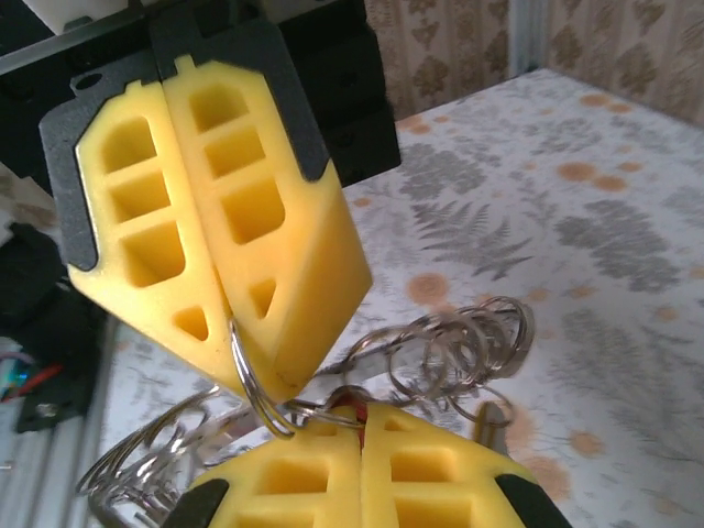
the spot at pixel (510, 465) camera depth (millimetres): 65
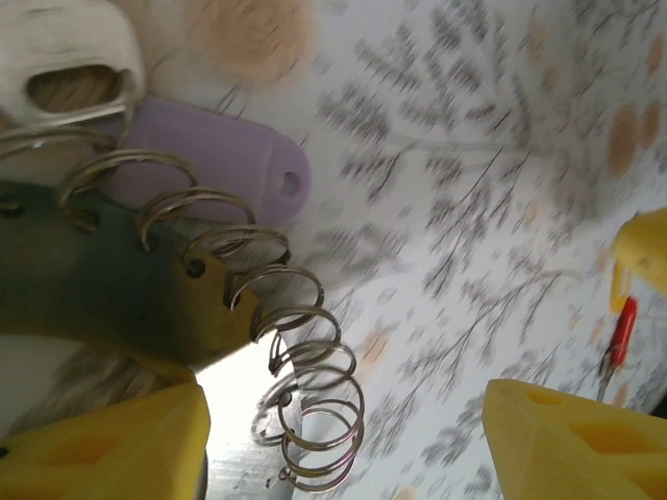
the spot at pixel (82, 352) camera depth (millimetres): 81
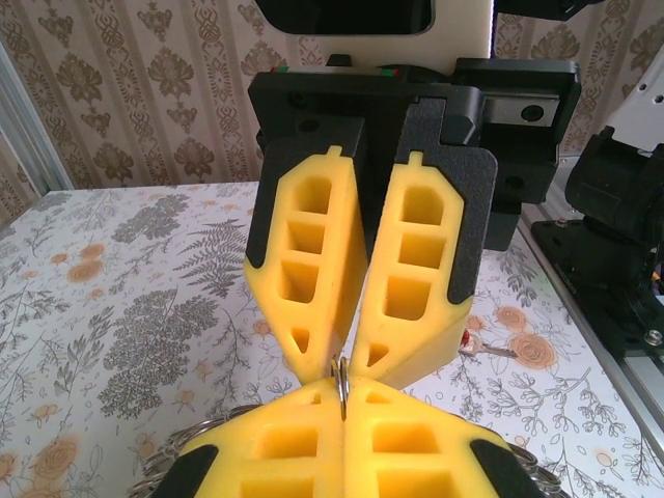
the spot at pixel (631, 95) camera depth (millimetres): 324
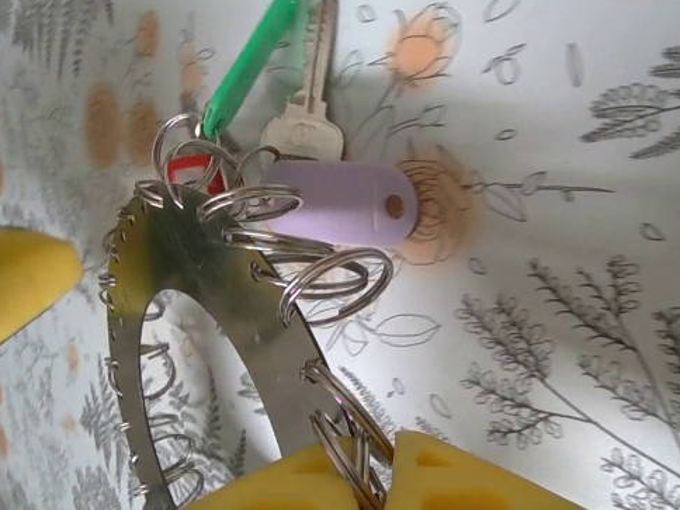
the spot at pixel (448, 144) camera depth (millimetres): 128
